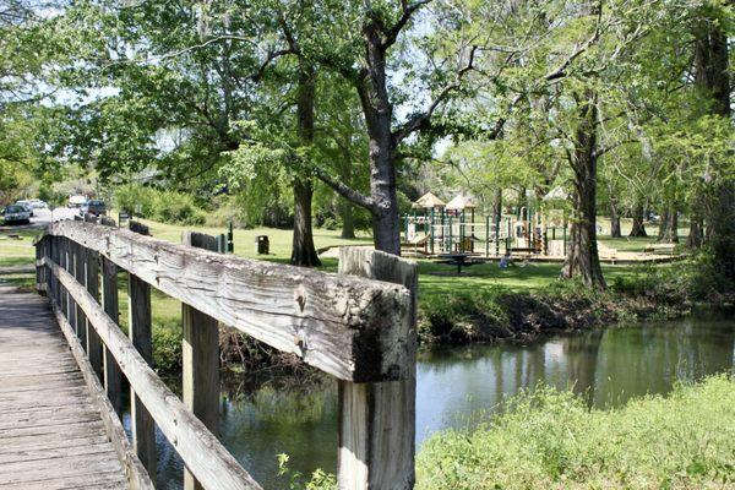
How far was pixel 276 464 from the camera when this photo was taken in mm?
9547

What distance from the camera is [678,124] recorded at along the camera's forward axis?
21.3 meters

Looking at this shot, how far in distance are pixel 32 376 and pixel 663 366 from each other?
1246 cm

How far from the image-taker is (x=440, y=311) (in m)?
17.6

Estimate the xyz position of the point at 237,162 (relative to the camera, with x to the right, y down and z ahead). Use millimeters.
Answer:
(-2852, -1807, 16672)

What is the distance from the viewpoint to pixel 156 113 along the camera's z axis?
19000mm

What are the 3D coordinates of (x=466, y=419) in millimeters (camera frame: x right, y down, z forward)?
(1486, 2630, 11492)

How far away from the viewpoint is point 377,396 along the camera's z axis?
172 centimetres

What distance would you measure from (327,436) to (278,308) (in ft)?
30.2

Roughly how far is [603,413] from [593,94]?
13.2 metres

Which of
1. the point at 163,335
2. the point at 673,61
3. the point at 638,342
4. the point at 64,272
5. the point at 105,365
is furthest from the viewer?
the point at 673,61

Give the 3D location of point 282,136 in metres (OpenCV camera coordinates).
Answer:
(-2.09, -2.66, 18.70)

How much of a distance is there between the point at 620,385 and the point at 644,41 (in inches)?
452

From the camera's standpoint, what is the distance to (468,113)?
18.7 metres

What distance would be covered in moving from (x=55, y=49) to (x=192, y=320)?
17.9 m

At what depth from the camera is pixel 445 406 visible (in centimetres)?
1235

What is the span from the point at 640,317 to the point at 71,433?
19176mm

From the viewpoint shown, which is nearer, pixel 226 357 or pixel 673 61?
pixel 226 357

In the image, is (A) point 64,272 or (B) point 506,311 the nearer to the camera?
(A) point 64,272

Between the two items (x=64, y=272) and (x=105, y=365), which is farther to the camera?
(x=64, y=272)

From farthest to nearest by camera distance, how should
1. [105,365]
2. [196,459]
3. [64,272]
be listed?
[64,272] > [105,365] > [196,459]

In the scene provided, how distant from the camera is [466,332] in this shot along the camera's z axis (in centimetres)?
1759

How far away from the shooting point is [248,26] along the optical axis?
730 inches
